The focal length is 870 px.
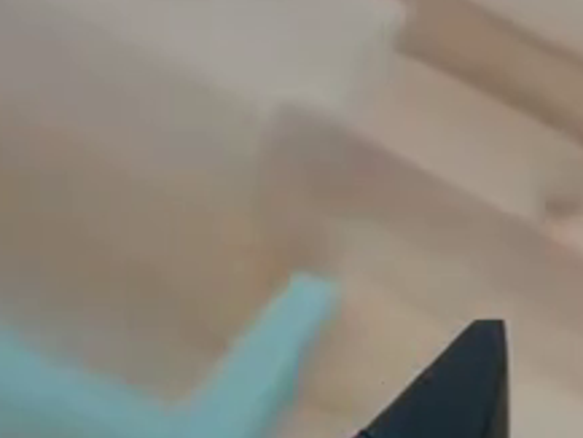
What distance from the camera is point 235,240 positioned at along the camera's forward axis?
12.12 inches

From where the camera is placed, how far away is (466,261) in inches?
11.51

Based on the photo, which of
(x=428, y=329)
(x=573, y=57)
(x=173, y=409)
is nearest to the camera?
(x=573, y=57)

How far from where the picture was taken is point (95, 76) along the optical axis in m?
0.31

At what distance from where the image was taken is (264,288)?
1.015 feet

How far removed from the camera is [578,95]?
274 mm

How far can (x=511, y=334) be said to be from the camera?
29.4cm

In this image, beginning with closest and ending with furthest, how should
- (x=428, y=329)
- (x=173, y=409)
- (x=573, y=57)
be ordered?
(x=573, y=57)
(x=428, y=329)
(x=173, y=409)

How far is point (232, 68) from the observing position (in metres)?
0.30

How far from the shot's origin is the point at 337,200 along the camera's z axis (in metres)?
0.30

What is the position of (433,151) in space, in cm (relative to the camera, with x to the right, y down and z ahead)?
(4.7, -2.2, 28.8)

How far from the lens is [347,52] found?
0.944 feet

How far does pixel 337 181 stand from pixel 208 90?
5.1 centimetres

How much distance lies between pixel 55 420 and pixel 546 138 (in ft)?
0.57

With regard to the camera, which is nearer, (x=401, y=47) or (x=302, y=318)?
(x=401, y=47)

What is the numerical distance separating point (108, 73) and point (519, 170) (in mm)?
137

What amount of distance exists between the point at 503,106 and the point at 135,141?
0.12m

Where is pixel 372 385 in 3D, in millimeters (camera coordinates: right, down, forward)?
(28, 58, 307)

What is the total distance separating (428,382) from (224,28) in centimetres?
22.6

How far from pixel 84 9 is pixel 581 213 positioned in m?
0.17

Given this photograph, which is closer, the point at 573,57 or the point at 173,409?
the point at 573,57

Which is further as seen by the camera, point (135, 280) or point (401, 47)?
point (135, 280)

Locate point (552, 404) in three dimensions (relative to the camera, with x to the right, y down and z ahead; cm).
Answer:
(9.0, 6.5, 29.5)
